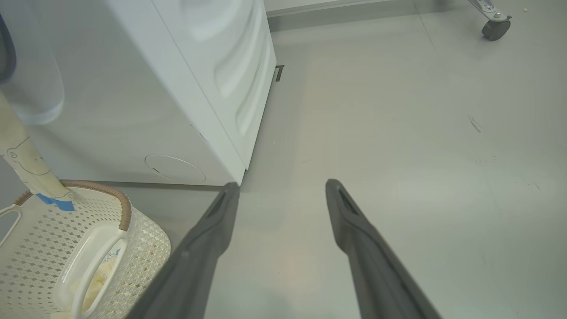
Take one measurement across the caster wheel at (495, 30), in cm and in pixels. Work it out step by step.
Physical size ≈ 6.3 cm
Edge pixels: (482, 31), (507, 30)
Size in pixels = sqrt((507 - 482)^2 + (31 - 30)^2) = 25 px
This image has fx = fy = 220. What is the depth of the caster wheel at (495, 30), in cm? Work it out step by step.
Distance = focal length * physical size / size in pixels = 220 * 6.3 / 25 = 55.4 cm
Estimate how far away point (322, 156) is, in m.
0.474
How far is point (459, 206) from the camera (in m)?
0.367
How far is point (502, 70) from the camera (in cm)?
52.5
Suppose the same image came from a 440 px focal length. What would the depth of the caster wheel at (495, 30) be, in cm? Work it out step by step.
Distance = focal length * physical size / size in pixels = 440 * 6.3 / 25 = 110.9 cm
